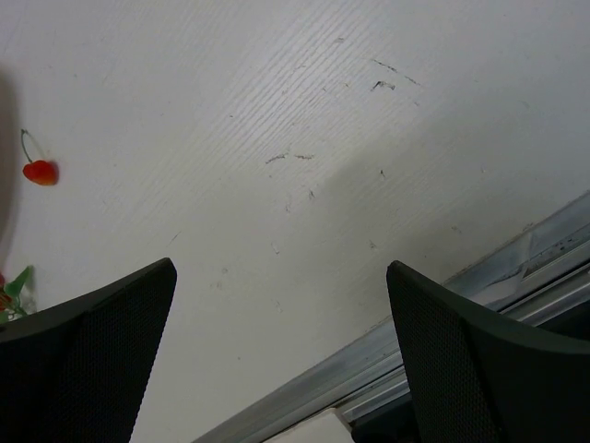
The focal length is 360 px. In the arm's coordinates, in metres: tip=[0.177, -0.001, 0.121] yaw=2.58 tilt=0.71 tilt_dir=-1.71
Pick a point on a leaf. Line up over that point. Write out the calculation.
Leaf: pixel (13, 288)
Where the gripper would land: (338, 214)
Gap right in the image ≈ -0.342 m
Gap up in the image ≈ -0.105 m
Image right, in the arm's axes = (cos(yaw), sin(yaw)) = (cos(2.58), sin(2.58)) = (-0.846, 0.533)
Image up, in the arm's axes = (-sin(yaw), cos(yaw)) = (-0.533, -0.846)
Move = gap right × image right + gap up × image up = -0.342 × (-0.846, 0.533) + (-0.105) × (-0.533, -0.846) = (0.345, -0.093) m
Target = tip + move = (0.177, -0.001) + (0.345, -0.093) = (0.522, -0.094) m
Length of the move = √(0.345² + (-0.093)²) = 0.357 m
Lined up before moving (within 0.02 m)? 0.357 ≥ 0.02, so no
